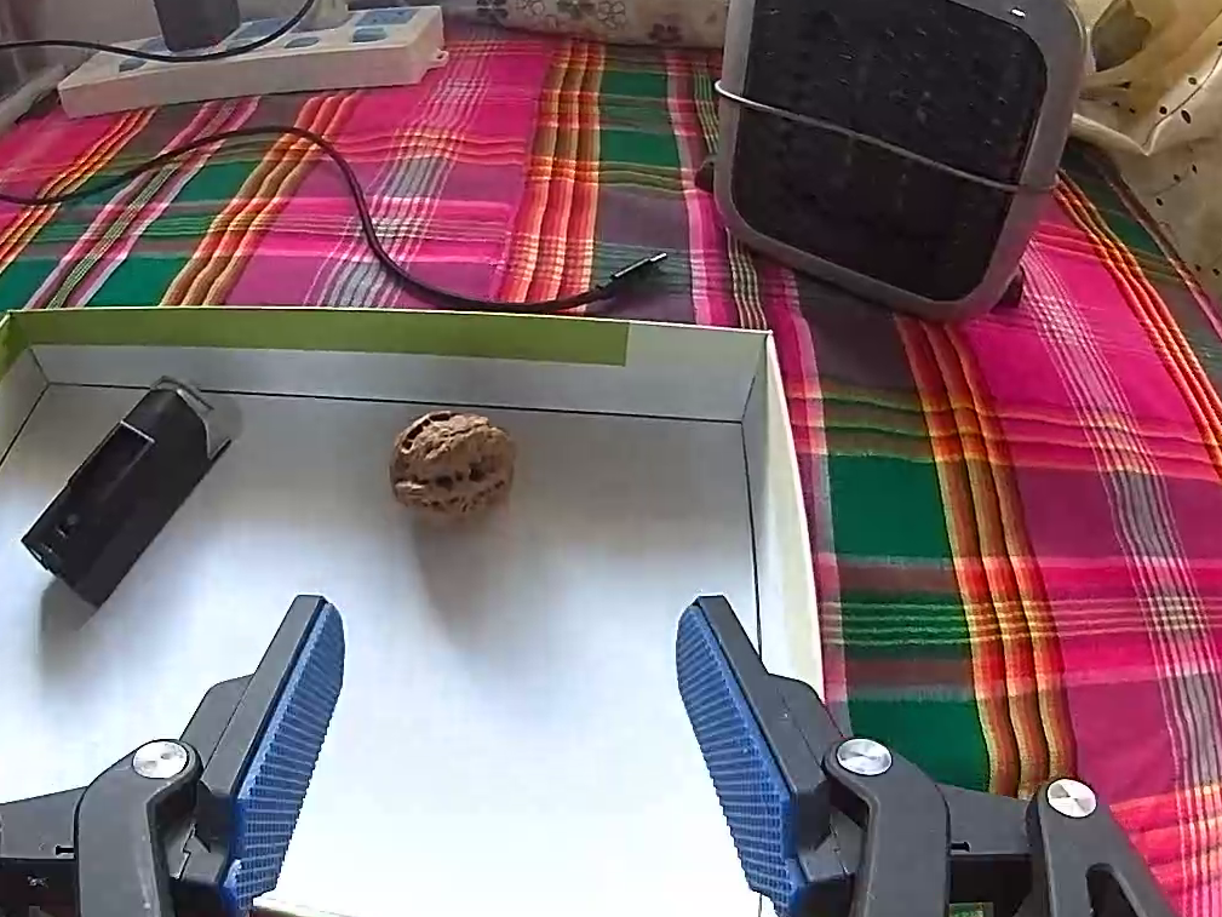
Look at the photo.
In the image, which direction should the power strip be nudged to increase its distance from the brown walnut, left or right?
left
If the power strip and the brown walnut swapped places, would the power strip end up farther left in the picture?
no
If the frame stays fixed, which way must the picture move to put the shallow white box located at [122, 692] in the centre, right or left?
right
